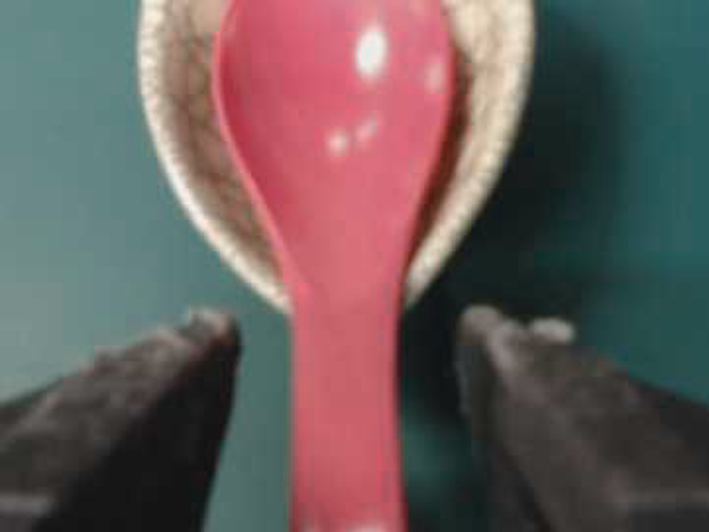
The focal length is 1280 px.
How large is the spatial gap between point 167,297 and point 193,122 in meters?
0.031

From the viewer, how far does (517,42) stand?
19.9 cm

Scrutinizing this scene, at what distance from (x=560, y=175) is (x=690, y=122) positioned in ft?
0.081

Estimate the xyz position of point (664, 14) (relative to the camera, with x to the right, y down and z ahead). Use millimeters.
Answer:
(57, -46, 234)

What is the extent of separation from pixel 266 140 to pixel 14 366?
59mm

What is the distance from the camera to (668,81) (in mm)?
227

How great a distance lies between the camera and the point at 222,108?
20.4 cm

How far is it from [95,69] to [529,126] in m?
0.083

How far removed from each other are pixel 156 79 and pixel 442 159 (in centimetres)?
4.8

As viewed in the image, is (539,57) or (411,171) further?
(539,57)

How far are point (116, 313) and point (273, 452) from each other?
0.126ft

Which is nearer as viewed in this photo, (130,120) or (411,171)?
(411,171)

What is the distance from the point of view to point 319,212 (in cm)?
19.2

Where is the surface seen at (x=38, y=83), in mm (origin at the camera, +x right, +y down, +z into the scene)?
(-60, -35, 245)

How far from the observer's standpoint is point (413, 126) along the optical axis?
0.655ft

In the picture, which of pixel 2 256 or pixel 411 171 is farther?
pixel 2 256

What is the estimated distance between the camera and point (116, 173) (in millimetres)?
233

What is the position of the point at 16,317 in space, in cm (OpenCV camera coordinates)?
(-5.8, 0.9, 22.1)

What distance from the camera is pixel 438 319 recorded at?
8.31 inches

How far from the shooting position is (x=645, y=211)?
21.5 cm

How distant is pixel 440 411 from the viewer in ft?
0.665
